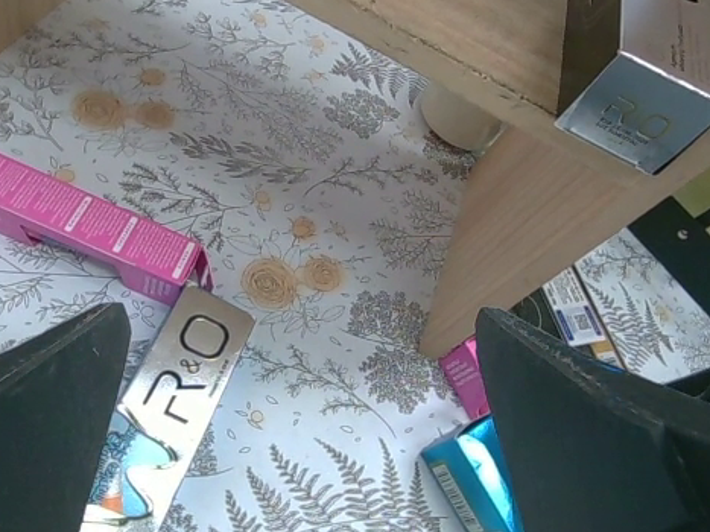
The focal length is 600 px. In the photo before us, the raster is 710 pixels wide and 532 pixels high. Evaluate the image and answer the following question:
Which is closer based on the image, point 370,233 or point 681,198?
point 370,233

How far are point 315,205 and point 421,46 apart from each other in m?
0.224

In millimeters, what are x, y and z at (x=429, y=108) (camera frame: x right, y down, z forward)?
(67, -143, 544)

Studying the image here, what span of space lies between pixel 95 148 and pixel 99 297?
0.381 ft

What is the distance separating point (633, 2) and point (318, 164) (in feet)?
0.917

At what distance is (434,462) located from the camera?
0.381 meters

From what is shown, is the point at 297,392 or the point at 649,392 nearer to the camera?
the point at 649,392

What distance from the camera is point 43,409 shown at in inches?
3.97

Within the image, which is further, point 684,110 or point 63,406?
point 684,110

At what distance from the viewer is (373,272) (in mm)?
447

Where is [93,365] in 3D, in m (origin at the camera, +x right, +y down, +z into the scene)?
(-0.056, 0.021, 0.124)

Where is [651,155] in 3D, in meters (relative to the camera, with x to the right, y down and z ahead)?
(0.117, -0.044, 0.243)

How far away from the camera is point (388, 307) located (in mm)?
438

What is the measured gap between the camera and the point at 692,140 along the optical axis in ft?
0.771

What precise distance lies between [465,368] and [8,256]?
302 millimetres

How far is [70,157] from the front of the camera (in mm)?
395

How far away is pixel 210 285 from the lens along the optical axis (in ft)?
1.170

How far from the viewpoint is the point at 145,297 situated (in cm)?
36.9

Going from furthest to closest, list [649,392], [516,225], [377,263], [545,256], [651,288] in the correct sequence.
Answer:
[651,288] > [377,263] > [516,225] > [545,256] > [649,392]

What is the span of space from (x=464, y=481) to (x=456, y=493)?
16 millimetres

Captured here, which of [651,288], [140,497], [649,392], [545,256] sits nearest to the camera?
[649,392]

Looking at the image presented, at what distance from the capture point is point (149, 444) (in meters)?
0.293
